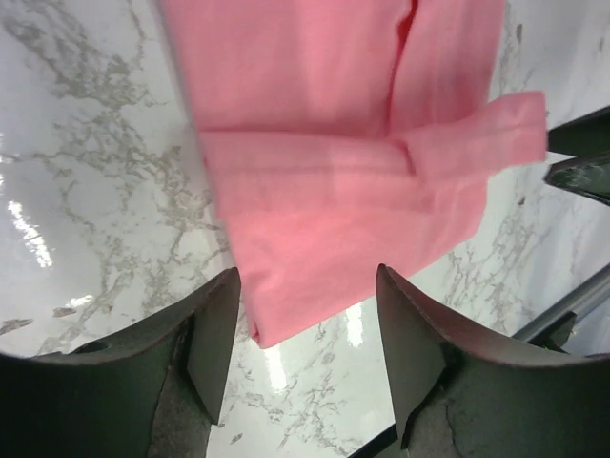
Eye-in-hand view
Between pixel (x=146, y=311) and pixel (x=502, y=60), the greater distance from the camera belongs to pixel (x=502, y=60).
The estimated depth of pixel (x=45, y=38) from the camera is 0.136 m.
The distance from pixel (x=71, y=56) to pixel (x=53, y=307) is 0.113 m.
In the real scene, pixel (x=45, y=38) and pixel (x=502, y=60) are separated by 0.280 m, point to point.
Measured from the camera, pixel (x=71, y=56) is 0.142 m away.
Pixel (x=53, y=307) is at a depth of 0.176 m.
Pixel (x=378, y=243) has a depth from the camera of 0.259 m.
